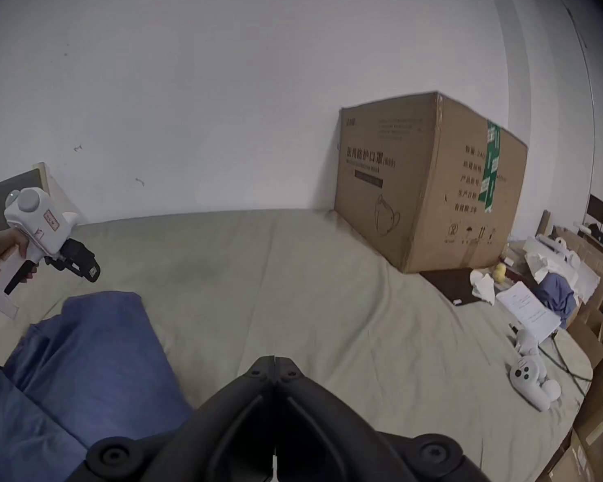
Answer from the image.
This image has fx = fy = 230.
How far away from the viewer does point (227, 314) sit?
40.9 cm.
Report the point-to-point distance between point (333, 308) and point (225, 315).
21.3 cm.
Checking: how far is point (116, 378) from my camera right now?
22.5 cm.
Give me the depth of point (333, 308).
45.5 cm.
From where the camera stands, is point (436, 189) or point (342, 209) closer?
Point (436, 189).
Let me know the depth of point (188, 290).
45.7 cm.
Point (116, 378) is how far from point (188, 290)?
25.1 cm.
In the actual world, point (342, 209) is how far from point (436, 189)?
55.8 cm.
